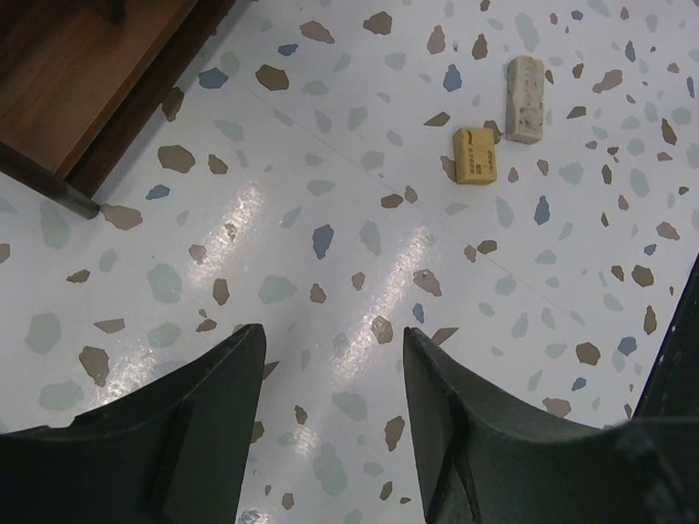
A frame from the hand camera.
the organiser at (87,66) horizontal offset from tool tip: Left 103 millimeters.
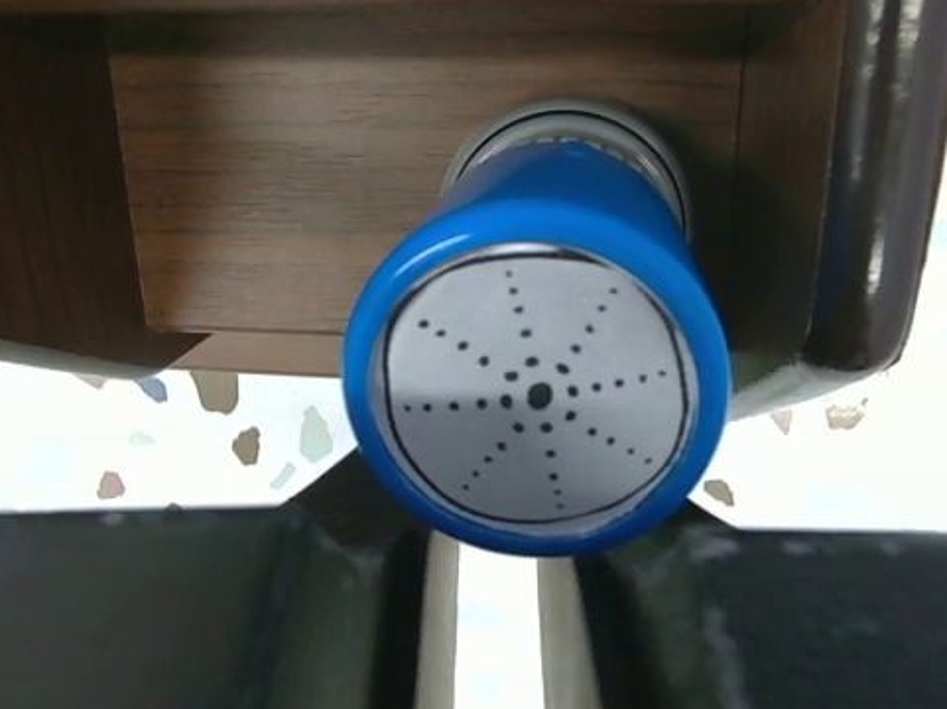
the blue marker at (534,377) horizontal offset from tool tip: Right 3 millimeters.
